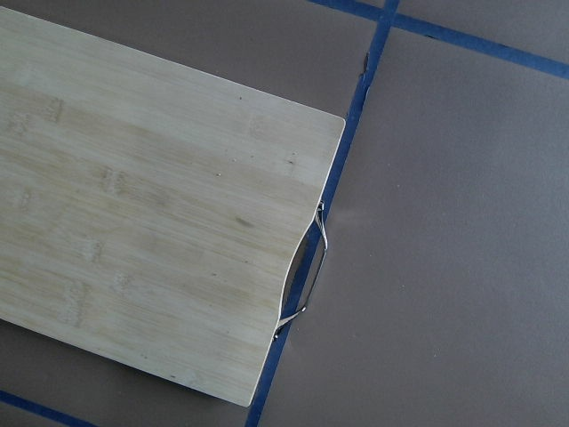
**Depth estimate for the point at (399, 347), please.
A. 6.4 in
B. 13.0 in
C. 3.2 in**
B

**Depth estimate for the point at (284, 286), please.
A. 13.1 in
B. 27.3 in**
A

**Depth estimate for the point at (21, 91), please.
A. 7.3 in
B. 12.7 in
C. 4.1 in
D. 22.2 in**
B

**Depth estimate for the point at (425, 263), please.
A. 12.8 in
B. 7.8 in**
A

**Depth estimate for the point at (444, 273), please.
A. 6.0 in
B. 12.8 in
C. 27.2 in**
B

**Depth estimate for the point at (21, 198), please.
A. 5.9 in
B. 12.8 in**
B

